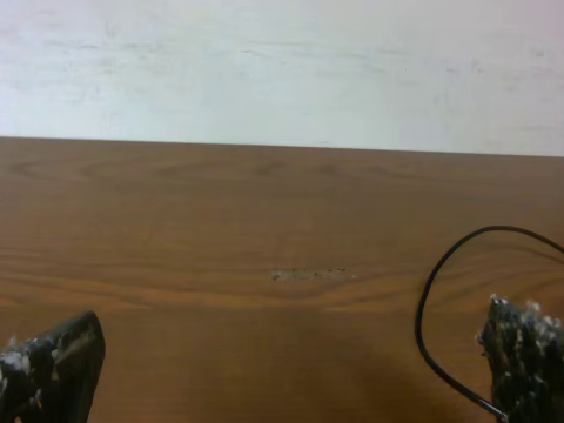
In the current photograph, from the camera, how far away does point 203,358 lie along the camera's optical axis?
0.912 feet

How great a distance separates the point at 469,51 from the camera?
525 mm

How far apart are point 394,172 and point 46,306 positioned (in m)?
0.45

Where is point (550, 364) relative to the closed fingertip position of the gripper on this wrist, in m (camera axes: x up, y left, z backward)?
(0.006, -0.050, 0.024)

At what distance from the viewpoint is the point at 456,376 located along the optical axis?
0.28 metres

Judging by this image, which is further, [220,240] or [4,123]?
[4,123]

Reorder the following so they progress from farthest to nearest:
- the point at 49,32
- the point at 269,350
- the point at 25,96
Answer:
1. the point at 25,96
2. the point at 49,32
3. the point at 269,350

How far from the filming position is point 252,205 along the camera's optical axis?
456mm

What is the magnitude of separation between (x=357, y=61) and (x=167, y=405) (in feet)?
1.56

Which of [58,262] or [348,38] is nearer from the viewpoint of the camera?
[58,262]

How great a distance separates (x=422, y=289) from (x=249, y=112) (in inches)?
14.01

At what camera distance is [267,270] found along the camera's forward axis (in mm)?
361

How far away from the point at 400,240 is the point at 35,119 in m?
0.55

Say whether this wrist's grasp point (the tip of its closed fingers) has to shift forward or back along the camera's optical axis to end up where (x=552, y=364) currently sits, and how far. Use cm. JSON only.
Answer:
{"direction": "back", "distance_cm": 2.5}

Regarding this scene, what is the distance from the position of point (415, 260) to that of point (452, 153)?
309 mm

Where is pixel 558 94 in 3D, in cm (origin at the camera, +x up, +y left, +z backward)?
(17.4, -41.2, -56.0)

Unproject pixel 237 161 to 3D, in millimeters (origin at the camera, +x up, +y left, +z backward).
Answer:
(72, 63, -551)

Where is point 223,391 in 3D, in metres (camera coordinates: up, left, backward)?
(-0.122, 0.039, -0.257)

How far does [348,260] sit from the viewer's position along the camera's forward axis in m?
0.38

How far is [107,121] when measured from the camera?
57.3 cm

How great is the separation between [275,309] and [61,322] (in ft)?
0.55

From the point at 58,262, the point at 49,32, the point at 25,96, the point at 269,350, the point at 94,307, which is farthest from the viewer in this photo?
the point at 25,96

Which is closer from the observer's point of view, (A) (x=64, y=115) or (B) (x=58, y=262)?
(B) (x=58, y=262)

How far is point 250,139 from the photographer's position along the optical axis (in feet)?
1.94

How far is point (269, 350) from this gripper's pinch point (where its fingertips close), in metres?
0.20

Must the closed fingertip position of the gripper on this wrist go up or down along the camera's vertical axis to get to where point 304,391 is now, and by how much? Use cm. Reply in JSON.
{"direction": "down", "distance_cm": 8.9}

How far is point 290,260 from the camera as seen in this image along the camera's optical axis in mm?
376
